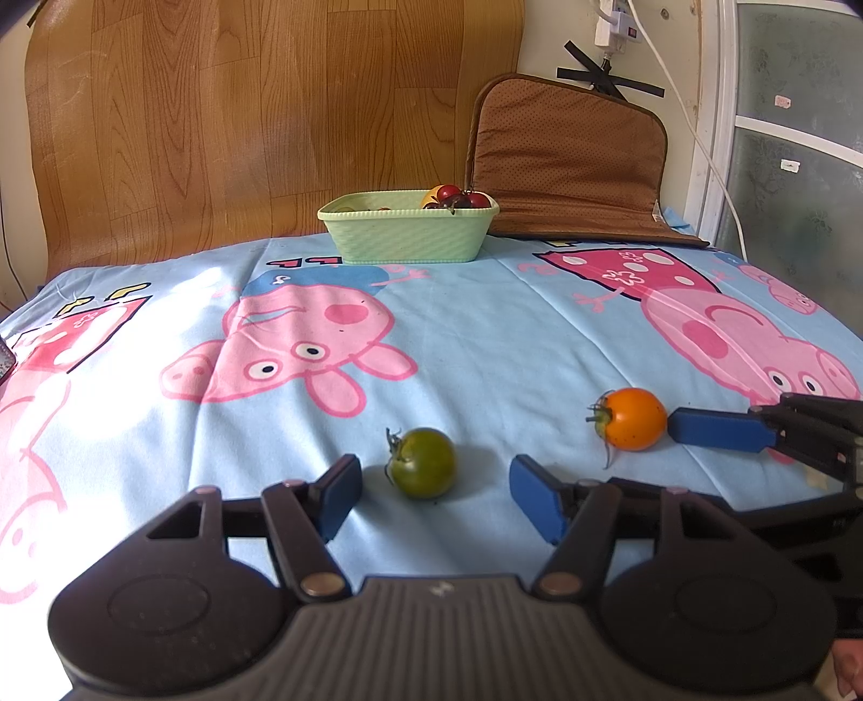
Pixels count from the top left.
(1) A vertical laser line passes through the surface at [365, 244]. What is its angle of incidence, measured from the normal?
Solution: 75 deg.
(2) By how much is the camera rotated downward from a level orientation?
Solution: 33 deg.
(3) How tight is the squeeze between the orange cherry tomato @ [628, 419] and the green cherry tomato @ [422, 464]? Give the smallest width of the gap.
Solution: 66 millimetres.
